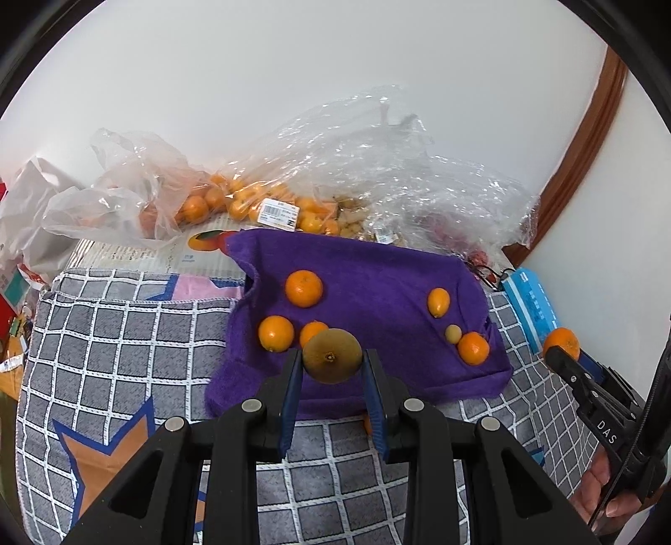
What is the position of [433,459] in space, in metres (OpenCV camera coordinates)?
(0.027, 0.044, 0.053)

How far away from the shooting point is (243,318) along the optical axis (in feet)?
0.721

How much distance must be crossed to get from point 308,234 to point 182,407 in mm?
240

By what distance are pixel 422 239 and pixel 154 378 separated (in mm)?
394

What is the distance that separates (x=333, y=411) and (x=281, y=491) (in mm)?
86

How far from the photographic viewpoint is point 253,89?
276mm

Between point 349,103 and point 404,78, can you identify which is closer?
point 349,103

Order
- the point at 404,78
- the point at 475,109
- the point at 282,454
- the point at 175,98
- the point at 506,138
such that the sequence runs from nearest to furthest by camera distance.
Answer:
the point at 282,454 < the point at 175,98 < the point at 404,78 < the point at 475,109 < the point at 506,138

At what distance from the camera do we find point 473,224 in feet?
1.105

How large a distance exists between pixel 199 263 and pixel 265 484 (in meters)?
0.251

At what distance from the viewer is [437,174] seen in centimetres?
31.5

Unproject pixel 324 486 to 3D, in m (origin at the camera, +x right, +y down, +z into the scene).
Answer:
(-0.006, 0.169, 0.176)

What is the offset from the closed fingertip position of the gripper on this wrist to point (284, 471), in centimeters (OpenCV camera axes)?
(-3.9, 11.6, 4.6)

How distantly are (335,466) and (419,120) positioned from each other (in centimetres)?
49.1

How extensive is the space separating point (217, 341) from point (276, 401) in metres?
0.173

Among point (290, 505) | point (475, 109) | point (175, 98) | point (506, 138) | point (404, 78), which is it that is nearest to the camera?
point (290, 505)

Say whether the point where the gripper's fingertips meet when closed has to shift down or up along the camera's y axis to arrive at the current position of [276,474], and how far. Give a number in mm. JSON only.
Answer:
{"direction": "down", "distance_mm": 118}

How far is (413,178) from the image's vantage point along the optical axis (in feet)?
1.098

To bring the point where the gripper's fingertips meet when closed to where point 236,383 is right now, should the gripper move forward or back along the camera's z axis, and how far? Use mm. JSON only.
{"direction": "forward", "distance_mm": 48}

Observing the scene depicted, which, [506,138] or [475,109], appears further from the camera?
[506,138]

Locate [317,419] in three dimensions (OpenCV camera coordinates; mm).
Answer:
(-12, 116, 214)

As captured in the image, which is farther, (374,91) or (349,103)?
(374,91)

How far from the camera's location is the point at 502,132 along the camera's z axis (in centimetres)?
35.8

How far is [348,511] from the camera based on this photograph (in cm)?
16.4

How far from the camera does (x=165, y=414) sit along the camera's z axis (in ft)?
0.568

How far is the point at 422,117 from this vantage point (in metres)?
0.342

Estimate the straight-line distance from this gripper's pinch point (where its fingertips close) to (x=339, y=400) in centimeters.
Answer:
9.0
